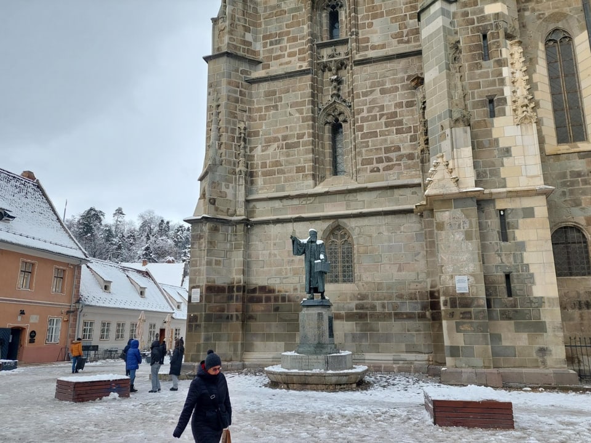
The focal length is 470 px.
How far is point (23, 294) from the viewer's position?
2208cm

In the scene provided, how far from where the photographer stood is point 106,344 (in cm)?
2827

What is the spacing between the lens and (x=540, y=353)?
1111 centimetres

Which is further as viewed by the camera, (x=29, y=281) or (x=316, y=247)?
(x=29, y=281)

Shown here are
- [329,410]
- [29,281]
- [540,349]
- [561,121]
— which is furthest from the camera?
[29,281]

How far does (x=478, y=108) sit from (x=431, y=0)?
3.60 m

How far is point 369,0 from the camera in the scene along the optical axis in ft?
55.4

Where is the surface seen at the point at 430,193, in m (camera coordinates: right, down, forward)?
(3.46, -0.71, 12.09)

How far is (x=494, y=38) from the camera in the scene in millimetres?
13188

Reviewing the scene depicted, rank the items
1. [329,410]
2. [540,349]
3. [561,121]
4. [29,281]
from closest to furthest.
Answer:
[329,410], [540,349], [561,121], [29,281]

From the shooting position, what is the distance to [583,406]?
8.74 m

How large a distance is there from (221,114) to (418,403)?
11637 millimetres

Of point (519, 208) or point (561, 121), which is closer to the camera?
point (519, 208)

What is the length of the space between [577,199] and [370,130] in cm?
650

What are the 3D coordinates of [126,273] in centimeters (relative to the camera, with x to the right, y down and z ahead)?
(-1240, 379, 3469)

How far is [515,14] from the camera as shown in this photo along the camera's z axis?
13758 millimetres

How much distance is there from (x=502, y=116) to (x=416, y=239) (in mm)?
4315

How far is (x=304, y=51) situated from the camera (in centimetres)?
1723

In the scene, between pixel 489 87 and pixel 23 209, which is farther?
pixel 23 209

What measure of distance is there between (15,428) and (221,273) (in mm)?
8545

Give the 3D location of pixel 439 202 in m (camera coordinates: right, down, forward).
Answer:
(3.69, -0.49, 12.14)

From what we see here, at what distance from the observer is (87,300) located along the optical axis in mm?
26922

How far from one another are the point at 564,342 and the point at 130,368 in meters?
11.1
